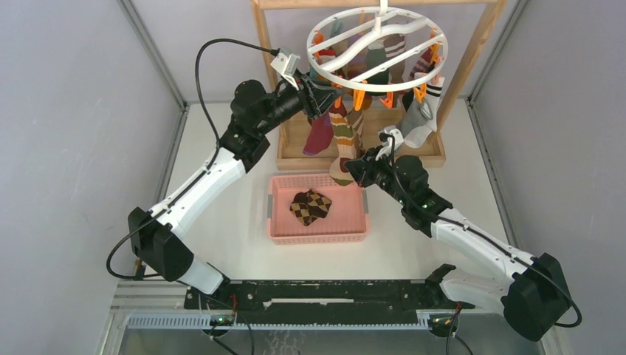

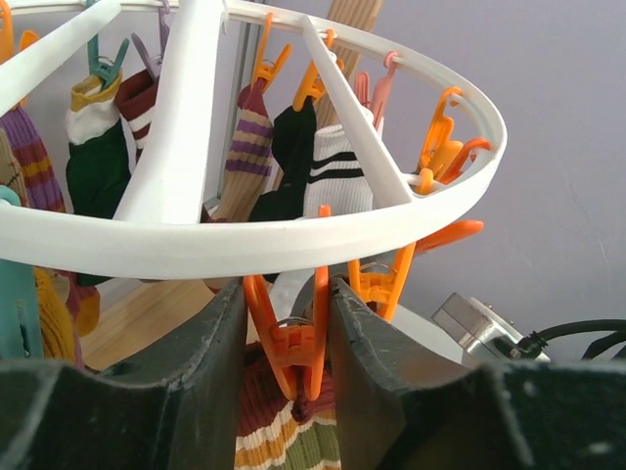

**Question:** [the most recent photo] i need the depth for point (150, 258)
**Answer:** about 4.2 inches

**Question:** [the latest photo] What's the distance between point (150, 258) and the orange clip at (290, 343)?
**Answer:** about 2.5 inches

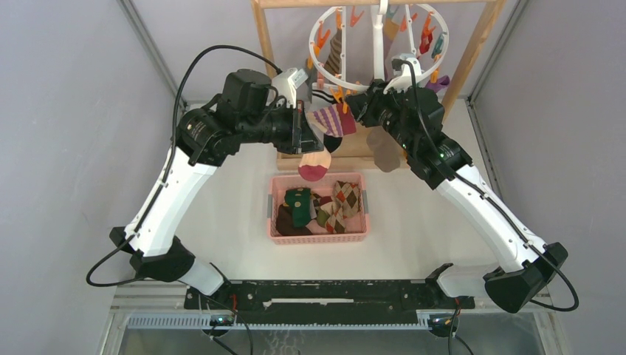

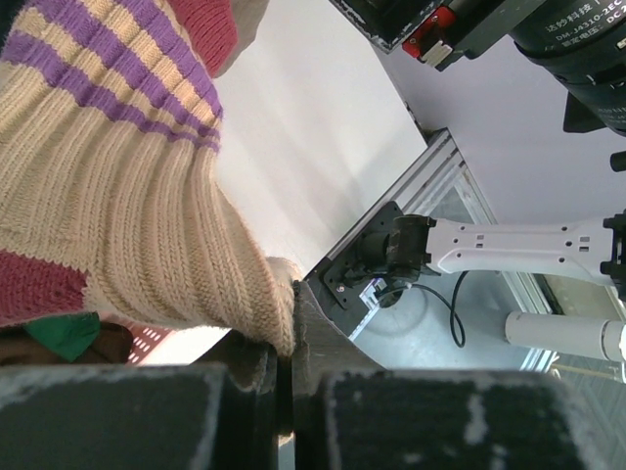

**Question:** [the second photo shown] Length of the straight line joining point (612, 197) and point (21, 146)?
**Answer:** about 28.5 inches

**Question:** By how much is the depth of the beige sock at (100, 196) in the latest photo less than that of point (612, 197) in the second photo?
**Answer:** 20.5 inches

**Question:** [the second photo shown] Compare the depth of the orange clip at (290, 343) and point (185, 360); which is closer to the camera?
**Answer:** point (185, 360)

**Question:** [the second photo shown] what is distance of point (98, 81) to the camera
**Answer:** about 13.6 inches

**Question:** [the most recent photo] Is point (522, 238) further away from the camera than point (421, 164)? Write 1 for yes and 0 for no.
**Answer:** 0

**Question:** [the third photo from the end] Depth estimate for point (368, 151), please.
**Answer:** about 6.9 inches

